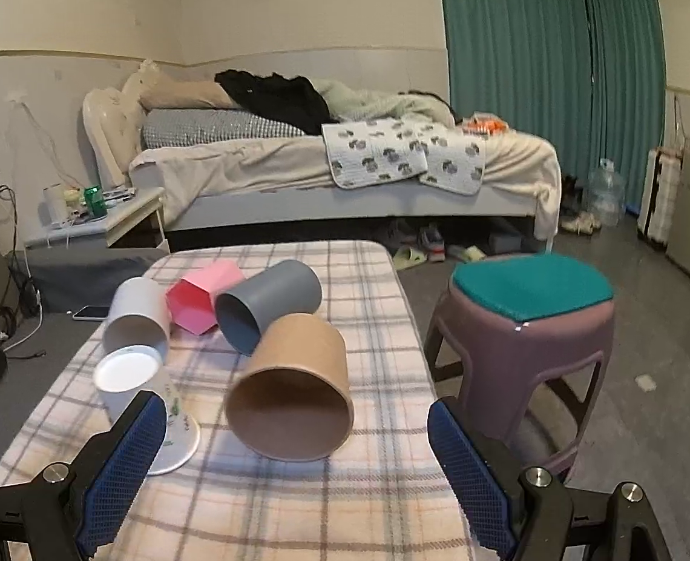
<question>Which is nearer to the camera, would you say: the point at (213, 9) or the point at (255, 555)?
[1] the point at (255, 555)
[2] the point at (213, 9)</question>
<answer>1</answer>
<question>Which is nearer to the camera, would you say: the point at (55, 225) or the point at (173, 334)?
[1] the point at (173, 334)
[2] the point at (55, 225)</question>
<answer>1</answer>
<question>Which is nearer to the camera, would you say: the point at (370, 132) or the point at (110, 355)?
[1] the point at (370, 132)
[2] the point at (110, 355)</question>
<answer>2</answer>
<question>What distance is the point at (60, 397) from the camera at?
[1] 289 mm
[2] 606 mm
[3] 1269 mm</question>
<answer>1</answer>
<question>need distance the point at (55, 225) to the point at (370, 132)
[1] 1296 mm
[2] 2718 mm
[3] 618 mm
[4] 295 mm</question>
<answer>1</answer>
<question>The point at (255, 555) is how far from the point at (110, 355)?
[1] 96 mm
[2] 176 mm
[3] 52 mm</question>
<answer>2</answer>
